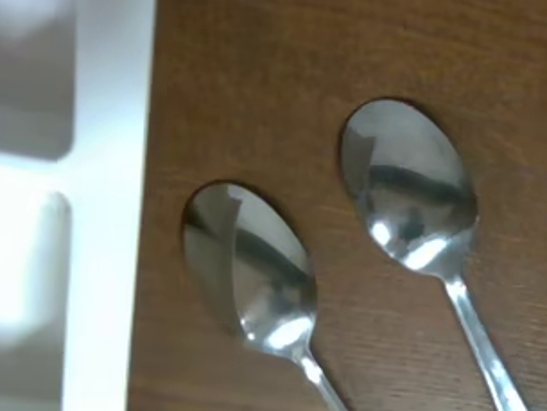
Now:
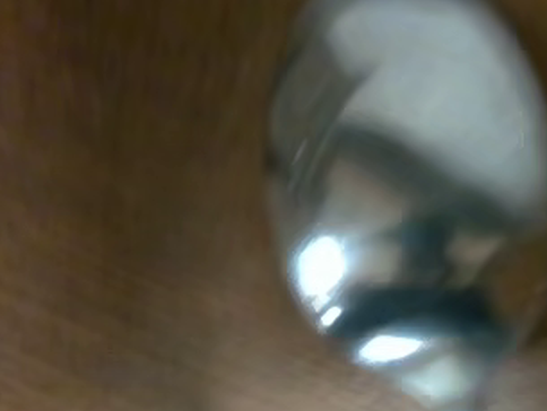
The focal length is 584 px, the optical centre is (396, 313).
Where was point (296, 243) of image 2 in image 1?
[370, 225]
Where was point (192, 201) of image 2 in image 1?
[314, 224]
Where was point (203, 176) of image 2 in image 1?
[317, 211]
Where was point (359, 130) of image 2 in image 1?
[384, 175]
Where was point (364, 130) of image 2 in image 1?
[386, 174]
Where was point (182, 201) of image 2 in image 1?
[310, 225]
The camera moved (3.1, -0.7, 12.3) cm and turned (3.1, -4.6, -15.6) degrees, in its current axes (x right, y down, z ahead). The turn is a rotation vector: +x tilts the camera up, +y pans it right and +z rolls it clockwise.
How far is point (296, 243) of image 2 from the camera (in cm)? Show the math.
Match in image 1: (370, 225)
Lens distortion: small
Without the rotation = (370, 225) rotated by (-3.1, 4.6, 15.6) degrees = (437, 259)
Disparity in x = 437 − 296 = 141 px
Pixels from centre = 437 − 396 = 41 px
Depth = (focal length × move right − pixels from centre × move ahead) ÷ disparity = (584 × 3.1 − 41 × 12.3) ÷ 141 = (1810.4 − 504.3) ÷ 141 = 1306.1 ÷ 141 = 9.3 cm
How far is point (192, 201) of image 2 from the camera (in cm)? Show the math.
Match in image 1: (314, 224)
Lens distortion: small
Without the rotation = (314, 224) rotated by (-3.1, 4.6, 15.6) degrees = (384, 244)
Disparity in x = 384 − 192 = 192 px
Pixels from centre = 384 − 396 = -12 px
Depth = (focal length × move right − pixels from centre × move ahead) ÷ disparity = (584 × 3.1 − (-12) × 12.3) ÷ 192 = (1810.4 − (-147.6)) ÷ 192 = 1958 ÷ 192 = 10.2 cm
